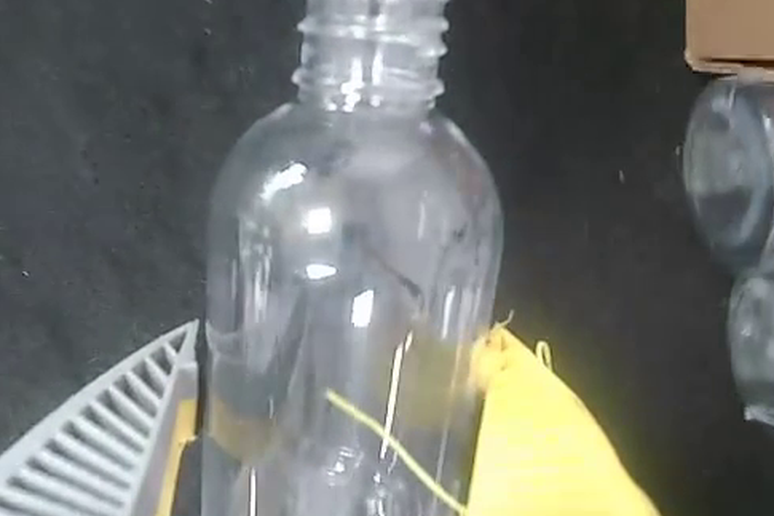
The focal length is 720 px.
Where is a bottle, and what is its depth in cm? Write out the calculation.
Pixel: (747, 154)
Opposite edges: (748, 82), (748, 269)
Apparent size = 269 - 82 = 187 px
Actual size ~ 3.9 cm
Depth = focal length * actual size / apparent size = 720 * 3.9 / 187 = 15.0 cm
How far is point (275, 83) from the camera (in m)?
0.173
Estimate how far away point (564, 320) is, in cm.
18.2
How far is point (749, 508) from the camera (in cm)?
19.2
